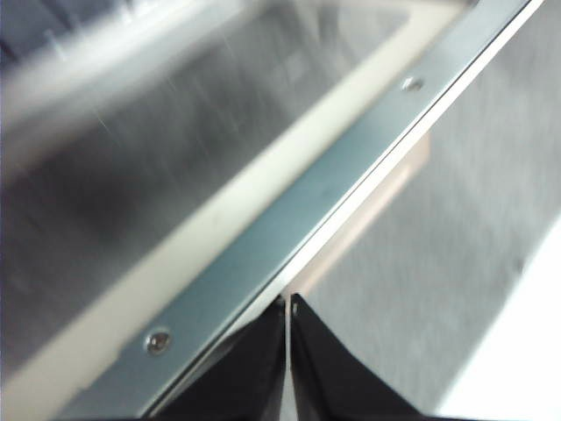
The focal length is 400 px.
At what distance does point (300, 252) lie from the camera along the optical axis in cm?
12.0

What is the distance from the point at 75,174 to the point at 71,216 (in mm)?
26

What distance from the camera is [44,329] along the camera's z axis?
223 mm

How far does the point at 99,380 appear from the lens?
107mm

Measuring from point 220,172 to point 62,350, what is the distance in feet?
0.525

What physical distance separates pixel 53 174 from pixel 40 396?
0.161 m

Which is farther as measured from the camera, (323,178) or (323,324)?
(323,178)

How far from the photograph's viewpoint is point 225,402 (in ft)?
0.229

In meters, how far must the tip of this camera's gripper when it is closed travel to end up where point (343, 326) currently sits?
0.148

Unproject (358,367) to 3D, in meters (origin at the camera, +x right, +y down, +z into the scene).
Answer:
(0.014, 0.031, 0.079)

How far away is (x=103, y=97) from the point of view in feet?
0.843

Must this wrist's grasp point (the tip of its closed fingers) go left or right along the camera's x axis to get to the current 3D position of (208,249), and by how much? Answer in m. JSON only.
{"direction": "left", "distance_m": 0.028}

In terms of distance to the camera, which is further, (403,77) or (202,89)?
(202,89)

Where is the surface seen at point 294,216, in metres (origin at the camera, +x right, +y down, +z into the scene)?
(0.002, 0.002, 0.130)

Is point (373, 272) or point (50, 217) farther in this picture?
point (373, 272)

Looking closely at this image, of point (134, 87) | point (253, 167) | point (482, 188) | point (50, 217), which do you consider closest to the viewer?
point (253, 167)

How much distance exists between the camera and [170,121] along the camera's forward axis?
0.269 meters

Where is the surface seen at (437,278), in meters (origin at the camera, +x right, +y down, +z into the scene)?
(0.108, 0.048, 0.286)

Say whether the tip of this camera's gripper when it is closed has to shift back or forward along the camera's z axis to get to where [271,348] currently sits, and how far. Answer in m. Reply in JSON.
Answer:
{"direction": "back", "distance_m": 0.034}

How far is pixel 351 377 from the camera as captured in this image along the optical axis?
0.250ft

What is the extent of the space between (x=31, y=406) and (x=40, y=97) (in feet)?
0.611

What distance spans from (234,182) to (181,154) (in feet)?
0.404

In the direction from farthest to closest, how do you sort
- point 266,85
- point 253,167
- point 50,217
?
point 266,85 > point 50,217 > point 253,167

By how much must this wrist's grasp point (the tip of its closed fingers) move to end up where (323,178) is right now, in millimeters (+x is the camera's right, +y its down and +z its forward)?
(12, -41, 14)

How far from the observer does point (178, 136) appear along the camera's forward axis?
10.58 inches

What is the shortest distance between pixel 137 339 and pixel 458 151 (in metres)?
0.284

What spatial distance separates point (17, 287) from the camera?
226 millimetres
